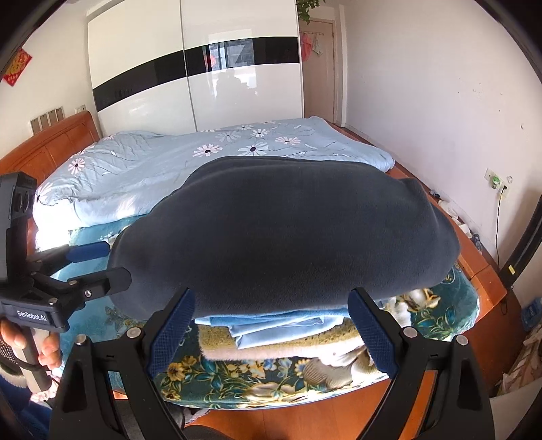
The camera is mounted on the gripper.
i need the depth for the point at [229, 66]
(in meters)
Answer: 1.397
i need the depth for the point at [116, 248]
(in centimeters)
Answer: 20.1
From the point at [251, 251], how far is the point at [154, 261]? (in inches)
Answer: 3.4
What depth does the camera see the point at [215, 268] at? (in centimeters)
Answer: 15.8
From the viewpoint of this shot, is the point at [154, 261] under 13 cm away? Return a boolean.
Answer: false
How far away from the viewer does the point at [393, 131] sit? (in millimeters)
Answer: 1923
